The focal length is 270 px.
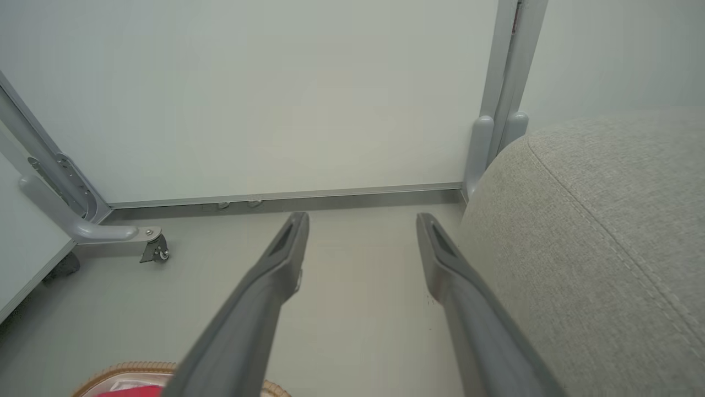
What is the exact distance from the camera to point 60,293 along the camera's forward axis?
1.966 ft

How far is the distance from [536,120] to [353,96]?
36.8cm

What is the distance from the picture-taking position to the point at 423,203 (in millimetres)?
696

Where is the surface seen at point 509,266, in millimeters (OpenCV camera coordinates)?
(142, 62, 244)

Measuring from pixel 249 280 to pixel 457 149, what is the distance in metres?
0.58

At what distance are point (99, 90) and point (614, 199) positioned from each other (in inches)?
31.63

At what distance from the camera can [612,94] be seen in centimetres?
49.4

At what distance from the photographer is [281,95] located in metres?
0.52

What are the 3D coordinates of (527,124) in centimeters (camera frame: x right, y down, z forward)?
(34.8, -14.4, 53.3)

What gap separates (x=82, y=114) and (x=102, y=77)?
11.8 cm

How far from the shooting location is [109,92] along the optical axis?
0.53 m

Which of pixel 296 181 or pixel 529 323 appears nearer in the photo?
pixel 529 323

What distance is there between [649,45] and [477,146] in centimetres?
32.6

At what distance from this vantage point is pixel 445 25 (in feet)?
1.45

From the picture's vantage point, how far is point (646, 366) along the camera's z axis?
0.428 feet

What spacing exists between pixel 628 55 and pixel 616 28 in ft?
0.20

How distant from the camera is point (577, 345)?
0.17 metres

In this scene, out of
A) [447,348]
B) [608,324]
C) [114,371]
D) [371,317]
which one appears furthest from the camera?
[371,317]

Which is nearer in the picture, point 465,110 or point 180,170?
point 465,110

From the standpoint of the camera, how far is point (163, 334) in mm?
495

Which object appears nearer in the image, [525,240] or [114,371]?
[525,240]

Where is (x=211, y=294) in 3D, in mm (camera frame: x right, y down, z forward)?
(-289, 200, 553)

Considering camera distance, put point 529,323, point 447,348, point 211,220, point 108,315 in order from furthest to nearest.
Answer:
point 211,220, point 108,315, point 447,348, point 529,323
